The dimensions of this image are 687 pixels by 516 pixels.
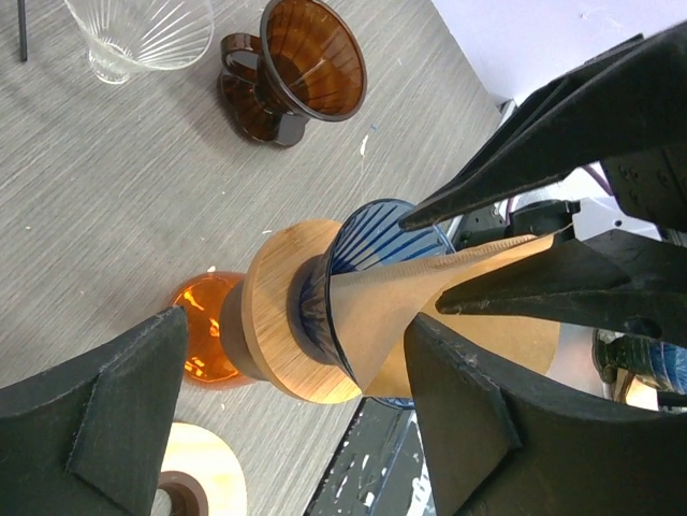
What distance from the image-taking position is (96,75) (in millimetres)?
324

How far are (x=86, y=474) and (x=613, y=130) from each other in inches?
5.37

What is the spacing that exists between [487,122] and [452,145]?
0.368 feet

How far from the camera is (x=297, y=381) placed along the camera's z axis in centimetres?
23.2

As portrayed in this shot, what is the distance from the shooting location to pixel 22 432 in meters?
0.06

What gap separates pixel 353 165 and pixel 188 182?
0.19m

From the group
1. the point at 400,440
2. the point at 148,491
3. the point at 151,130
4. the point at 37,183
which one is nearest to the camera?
the point at 148,491

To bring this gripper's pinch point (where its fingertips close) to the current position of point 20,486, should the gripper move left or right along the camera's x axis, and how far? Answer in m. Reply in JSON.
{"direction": "left", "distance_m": 0.027}

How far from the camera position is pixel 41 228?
0.934 ft

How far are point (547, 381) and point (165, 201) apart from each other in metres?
0.32

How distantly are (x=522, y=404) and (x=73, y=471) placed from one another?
7.3 cm

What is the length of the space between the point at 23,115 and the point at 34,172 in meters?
0.04

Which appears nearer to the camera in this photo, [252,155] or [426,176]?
[252,155]

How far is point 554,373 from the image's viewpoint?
0.69 metres

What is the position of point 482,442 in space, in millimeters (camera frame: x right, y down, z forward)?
(25, 34, 87)

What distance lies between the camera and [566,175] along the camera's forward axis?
13.7 centimetres

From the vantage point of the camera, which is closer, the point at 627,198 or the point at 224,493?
the point at 627,198

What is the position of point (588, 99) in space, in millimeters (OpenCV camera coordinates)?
(60, -39, 120)

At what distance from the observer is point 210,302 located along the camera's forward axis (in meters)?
0.34

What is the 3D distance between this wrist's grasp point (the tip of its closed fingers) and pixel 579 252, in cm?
10.8

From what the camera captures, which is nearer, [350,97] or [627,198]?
[627,198]

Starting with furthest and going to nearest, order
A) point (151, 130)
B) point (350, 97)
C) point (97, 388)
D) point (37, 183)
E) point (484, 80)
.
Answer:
1. point (484, 80)
2. point (350, 97)
3. point (151, 130)
4. point (37, 183)
5. point (97, 388)

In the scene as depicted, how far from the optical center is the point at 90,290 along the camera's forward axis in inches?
11.79

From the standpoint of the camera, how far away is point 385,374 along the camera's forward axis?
0.17 metres

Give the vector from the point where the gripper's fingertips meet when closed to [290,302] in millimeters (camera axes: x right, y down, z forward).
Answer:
(-11, 4, 87)

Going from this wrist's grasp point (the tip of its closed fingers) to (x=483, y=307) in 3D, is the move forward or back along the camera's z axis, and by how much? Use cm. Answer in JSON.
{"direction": "forward", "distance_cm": 3.0}

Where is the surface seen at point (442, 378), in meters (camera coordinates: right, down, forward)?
(0.023, 0.028, 0.110)
